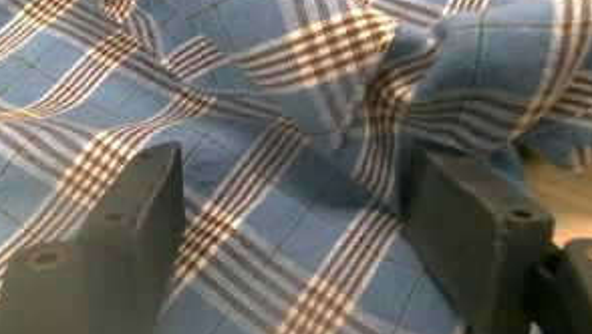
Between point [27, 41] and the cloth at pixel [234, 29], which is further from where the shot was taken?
point [27, 41]
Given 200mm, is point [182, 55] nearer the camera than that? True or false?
true
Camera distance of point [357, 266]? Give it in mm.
92mm
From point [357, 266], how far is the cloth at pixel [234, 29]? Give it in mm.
54mm
